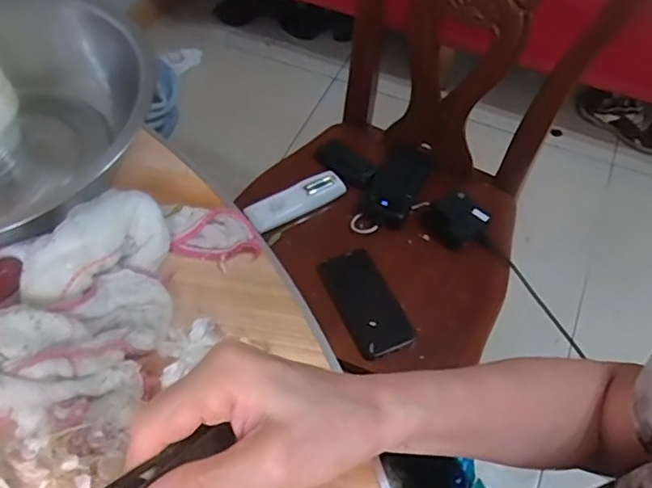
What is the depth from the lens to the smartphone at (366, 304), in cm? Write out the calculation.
Edge pixels: (339, 254), (393, 351)
Physical size across the line of sight ≈ 15.0 cm
Size in pixels = √((393 − 339)² + (351 − 254)²) = 111 px
Focal length ≈ 560 px
Depth = focal length × physical size / size in pixels = 560 × 15.0 / 111 = 75.7 cm
